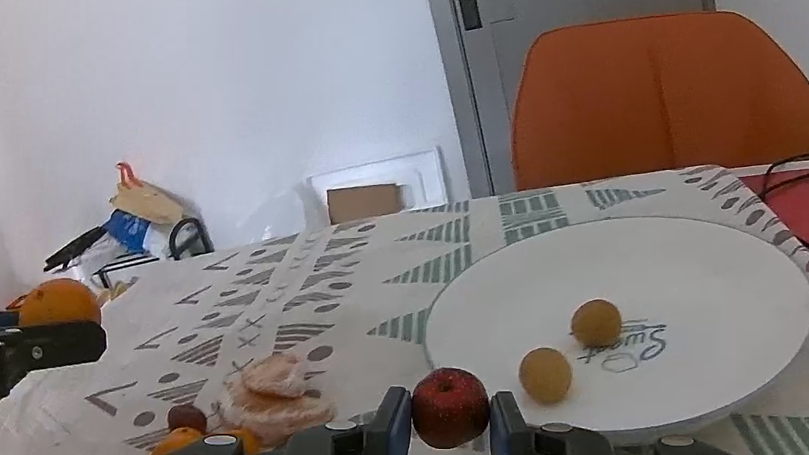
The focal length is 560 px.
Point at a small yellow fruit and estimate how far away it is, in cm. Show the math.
Position in the image: (543, 373)
Endpoints: (545, 348), (545, 404)
Apparent span = 404 - 348 = 56 px
Actual span ≈ 2.7 cm
Depth = focal length · actual span / apparent span = 560 · 2.7 / 56 = 27.0 cm
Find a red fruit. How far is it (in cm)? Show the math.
Position in the image: (448, 400)
Endpoints: (450, 368), (450, 448)
Apparent span = 448 - 368 = 80 px
Actual span ≈ 2.0 cm
Depth = focal length · actual span / apparent span = 560 · 2.0 / 80 = 14.0 cm
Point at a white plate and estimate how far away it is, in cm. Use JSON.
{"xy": [714, 305], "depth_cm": 29.1}
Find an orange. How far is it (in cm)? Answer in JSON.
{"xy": [62, 298], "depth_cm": 20.6}
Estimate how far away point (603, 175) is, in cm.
75.2
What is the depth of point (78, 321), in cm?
20.4
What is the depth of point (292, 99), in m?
1.732
